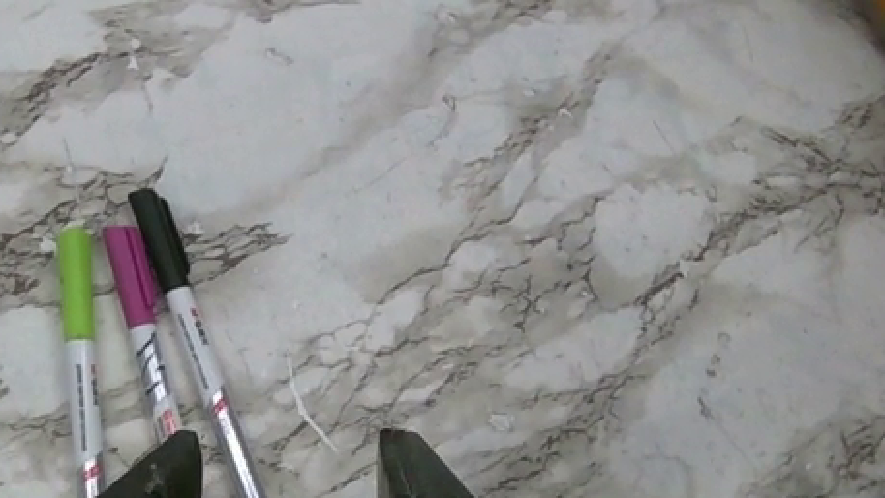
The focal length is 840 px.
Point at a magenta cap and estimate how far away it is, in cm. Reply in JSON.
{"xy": [126, 250], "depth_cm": 31.5}
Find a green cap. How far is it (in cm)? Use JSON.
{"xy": [74, 247], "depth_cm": 30.8}
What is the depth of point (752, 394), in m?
0.38
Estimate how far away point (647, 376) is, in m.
0.37
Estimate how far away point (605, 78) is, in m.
0.40
